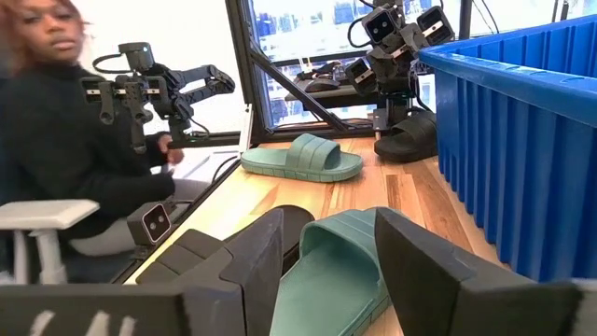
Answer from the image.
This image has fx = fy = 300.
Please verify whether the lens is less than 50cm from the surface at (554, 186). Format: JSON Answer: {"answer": true}
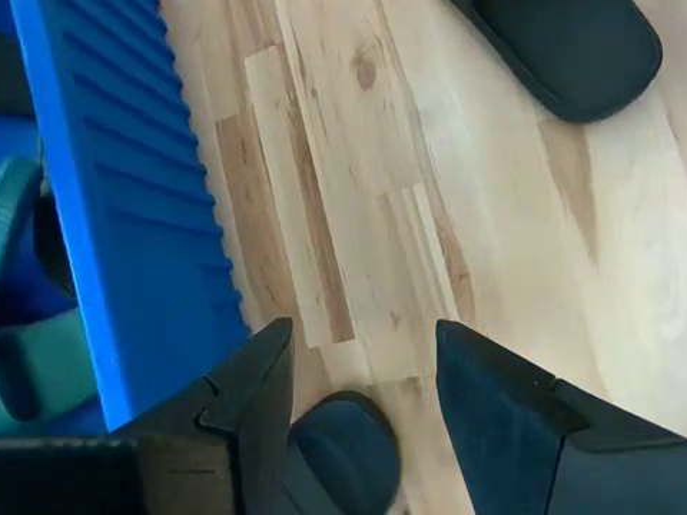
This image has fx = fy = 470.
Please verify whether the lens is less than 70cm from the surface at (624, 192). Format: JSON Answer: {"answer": true}
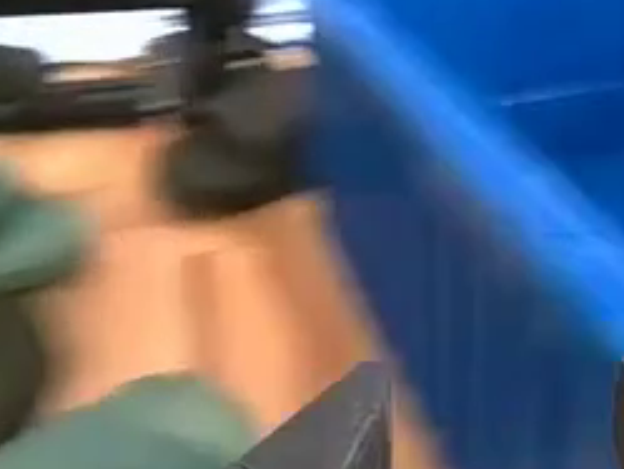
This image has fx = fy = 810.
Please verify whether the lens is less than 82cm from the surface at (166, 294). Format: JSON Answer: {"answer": true}
